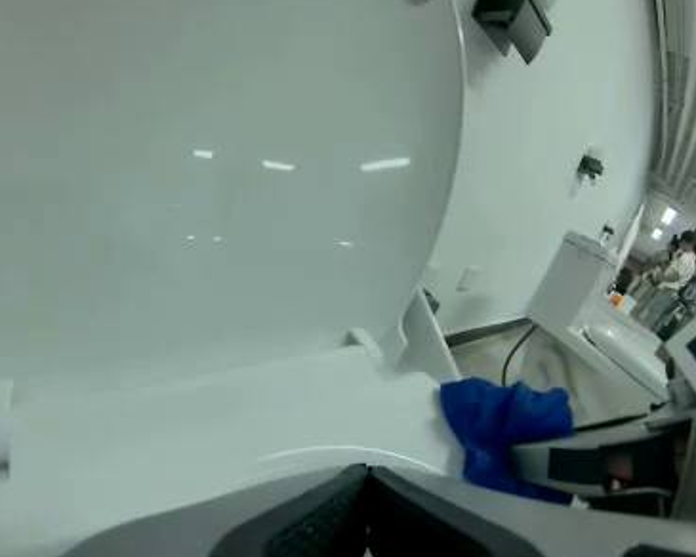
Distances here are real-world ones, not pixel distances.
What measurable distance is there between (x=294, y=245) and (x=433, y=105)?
0.16 m

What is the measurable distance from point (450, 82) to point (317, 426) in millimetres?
279

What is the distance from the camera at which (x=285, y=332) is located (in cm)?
20.0

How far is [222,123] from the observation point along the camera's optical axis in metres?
0.15

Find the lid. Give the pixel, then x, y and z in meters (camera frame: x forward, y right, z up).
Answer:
(157, 123), at (0.127, -0.096, 0.081)

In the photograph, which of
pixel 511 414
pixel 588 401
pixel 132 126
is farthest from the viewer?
pixel 588 401

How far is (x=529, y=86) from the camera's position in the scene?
70.1cm

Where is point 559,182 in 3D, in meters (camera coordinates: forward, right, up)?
(1.094, 0.926, 0.460)

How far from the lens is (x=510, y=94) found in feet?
2.23

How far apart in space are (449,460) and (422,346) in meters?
0.11

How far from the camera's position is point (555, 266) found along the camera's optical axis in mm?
823

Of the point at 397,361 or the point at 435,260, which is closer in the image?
the point at 397,361

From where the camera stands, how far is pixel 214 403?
0.15 m

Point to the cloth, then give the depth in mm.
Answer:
(510, 418), 153 mm

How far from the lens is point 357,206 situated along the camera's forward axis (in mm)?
209

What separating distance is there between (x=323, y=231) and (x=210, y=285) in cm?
8.2

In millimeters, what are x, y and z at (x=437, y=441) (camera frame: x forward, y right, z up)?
(178, 64, -115)

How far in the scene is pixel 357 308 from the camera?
0.758 ft

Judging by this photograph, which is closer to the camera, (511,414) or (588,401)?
(511,414)
